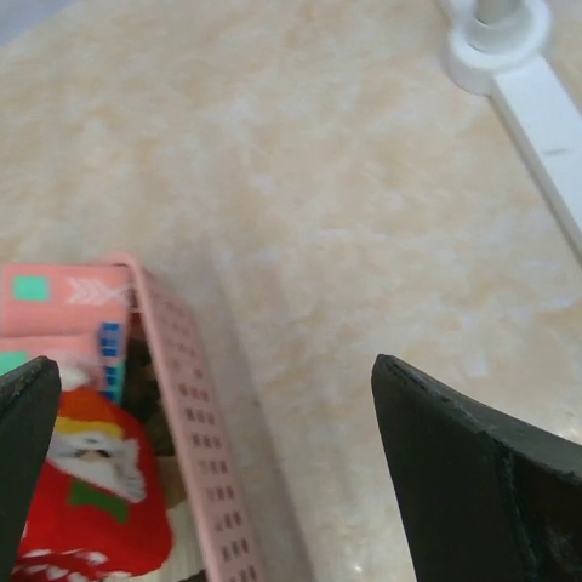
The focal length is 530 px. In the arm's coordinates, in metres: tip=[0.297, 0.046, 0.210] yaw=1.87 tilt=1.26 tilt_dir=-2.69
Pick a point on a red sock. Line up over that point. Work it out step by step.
Red sock: at (97, 485)
Going straight down, the gripper lands at: (352, 433)
Offset right in the picture ~ -0.090 m
Offset up in the picture ~ -0.031 m
Picture right, in the arm's axes = (cos(yaw), sin(yaw)) = (cos(1.87), sin(1.87)) = (-0.295, 0.956)
Picture up, in the arm's axes = (-sin(yaw), cos(yaw)) = (-0.956, -0.295)
Move = offset right * picture right + offset up * picture up = -0.090 * (-0.295, 0.956) + (-0.031) * (-0.956, -0.295) = (0.056, -0.077) m
New position = tip + move = (0.297, 0.046) + (0.056, -0.077) = (0.353, -0.031) m
Length of the move = sqrt(0.056**2 + (-0.077)**2) = 0.095 m
Lined up already (within 0.02 m)? 0.095 >= 0.02, so no
